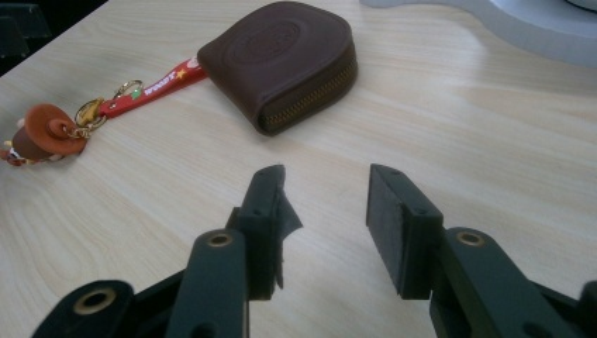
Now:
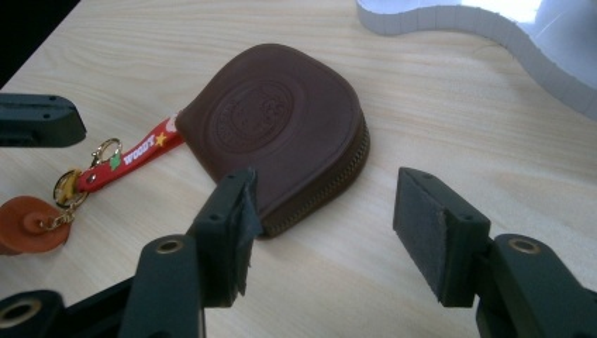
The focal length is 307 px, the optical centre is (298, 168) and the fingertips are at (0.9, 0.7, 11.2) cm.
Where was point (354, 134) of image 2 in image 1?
[345, 48]
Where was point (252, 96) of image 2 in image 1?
[266, 31]
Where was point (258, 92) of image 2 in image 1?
[271, 29]
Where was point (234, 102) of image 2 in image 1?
[250, 36]
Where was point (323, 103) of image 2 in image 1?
[323, 30]
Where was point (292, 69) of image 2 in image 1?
[300, 14]
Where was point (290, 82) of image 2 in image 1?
[298, 21]
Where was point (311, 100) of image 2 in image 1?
[314, 30]
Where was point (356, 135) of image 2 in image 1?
[348, 50]
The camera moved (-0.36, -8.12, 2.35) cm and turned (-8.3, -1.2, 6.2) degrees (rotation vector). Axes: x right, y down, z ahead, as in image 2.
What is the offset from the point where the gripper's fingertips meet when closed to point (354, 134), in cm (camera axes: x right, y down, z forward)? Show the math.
Same point in image 1: (345, 48)
Lens distortion: small
Without the rotation = (345, 48) rotated by (8.3, 1.2, -6.2) degrees = (338, -12)
Shift in y = -12 - 134 = -146 px
Pixels from centre = -12 - 168 = -180 px
Depth = (focal length * move down - pixels from centre * move ahead) / shift = (307 * (-8.12) - (-180) * 2.35) / (-146) = (-2492.84 - (-423)) / (-146) = -2069.84 / (-146) = 14.2 cm
Right of the camera = (x - centre x) * depth / focal length = (354 - 298) * 14.2 / 307 = 2.6 cm
Down from the camera = (y - centre y) * depth / focal length = (134 - 168) * 14.2 / 307 = -1.6 cm
From the fingertips = (right, down, depth) - fingertips = (2.6, -1.6, 14.2) - (0.9, 0.7, 11.2) = (1.7, -2.3, 3.0) cm
Is that point where the fingertips would close? no
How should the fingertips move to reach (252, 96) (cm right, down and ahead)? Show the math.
Same point in image 1: (266, 31)
Lens distortion: small
Without the rotation = (266, 31) rotated by (8.3, 1.2, -6.2) degrees = (252, -21)
Shift in y = -21 - 96 = -117 px
Pixels from centre = -21 - 168 = -189 px
Depth = (focal length * move down - pixels from centre * move ahead) / shift = (307 * (-8.12) - (-189) * 2.35) / (-117) = (-2492.84 - (-444.15)) / (-117) = -2048.69 / (-117) = 17.5 cm
Right of the camera = (x - centre x) * depth / focal length = (252 - 298) * 17.5 / 307 = -2.6 cm
Down from the camera = (y - centre y) * depth / focal length = (96 - 168) * 17.5 / 307 = -4.1 cm
From the fingertips = (right, down, depth) - fingertips = (-2.6, -4.1, 17.5) - (0.9, 0.7, 11.2) = (-3.5, -4.8, 6.3) cm
Is that point where the fingertips would close? no
